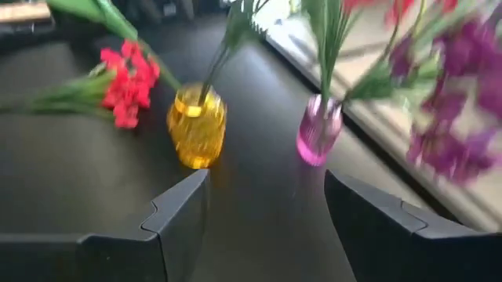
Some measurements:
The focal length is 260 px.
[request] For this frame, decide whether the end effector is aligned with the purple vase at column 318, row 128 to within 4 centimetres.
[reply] No.
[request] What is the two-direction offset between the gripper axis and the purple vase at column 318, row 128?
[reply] Move 81 millimetres right and 50 millimetres down.
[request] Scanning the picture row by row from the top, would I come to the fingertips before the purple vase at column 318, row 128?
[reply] No.
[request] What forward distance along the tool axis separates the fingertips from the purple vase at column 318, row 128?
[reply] Estimated 222 millimetres.
